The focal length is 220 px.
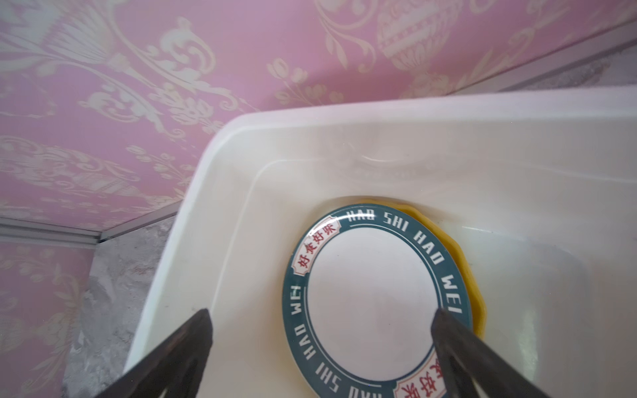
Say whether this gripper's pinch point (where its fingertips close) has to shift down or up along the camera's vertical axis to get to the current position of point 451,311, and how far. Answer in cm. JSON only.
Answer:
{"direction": "down", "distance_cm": 4.2}

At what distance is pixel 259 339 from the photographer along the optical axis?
0.242m

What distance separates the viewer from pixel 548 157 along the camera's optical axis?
0.366ft

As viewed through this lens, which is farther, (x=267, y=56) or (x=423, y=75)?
(x=423, y=75)

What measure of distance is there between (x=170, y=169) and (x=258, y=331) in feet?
1.024

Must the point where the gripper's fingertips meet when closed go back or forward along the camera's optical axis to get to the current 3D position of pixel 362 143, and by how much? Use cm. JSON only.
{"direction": "forward", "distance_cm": 6.1}

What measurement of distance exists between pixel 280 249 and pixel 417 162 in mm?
179

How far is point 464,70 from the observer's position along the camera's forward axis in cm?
27.9

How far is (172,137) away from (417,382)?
1.303 feet

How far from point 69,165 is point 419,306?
0.536 metres

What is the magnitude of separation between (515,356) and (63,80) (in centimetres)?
50.7

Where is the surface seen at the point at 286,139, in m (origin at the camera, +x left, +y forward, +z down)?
(0.024, 0.172, -0.040)

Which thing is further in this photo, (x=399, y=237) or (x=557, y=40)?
(x=557, y=40)

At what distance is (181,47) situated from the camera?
0.216m

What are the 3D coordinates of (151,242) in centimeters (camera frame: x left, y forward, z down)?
(36.7, 48.9, 9.7)

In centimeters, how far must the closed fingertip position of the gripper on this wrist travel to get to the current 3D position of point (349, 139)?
10.7

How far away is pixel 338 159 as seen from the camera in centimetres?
18.4

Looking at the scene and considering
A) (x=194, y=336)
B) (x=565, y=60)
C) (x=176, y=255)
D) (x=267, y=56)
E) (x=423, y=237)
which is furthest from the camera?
(x=565, y=60)

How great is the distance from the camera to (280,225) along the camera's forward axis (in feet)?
0.857

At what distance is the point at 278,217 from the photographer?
10.10 inches

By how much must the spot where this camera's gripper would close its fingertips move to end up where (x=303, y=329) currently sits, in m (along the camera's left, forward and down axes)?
(0.017, 0.149, 0.086)

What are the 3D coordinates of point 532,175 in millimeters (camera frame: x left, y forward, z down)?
(-124, 129, -11)

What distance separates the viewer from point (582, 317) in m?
0.190

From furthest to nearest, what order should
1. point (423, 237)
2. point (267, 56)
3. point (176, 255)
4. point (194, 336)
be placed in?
1. point (267, 56)
2. point (423, 237)
3. point (176, 255)
4. point (194, 336)

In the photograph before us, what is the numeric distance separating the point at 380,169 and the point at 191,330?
0.514 feet

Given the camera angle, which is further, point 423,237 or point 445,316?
point 423,237

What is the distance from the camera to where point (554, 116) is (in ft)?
0.303
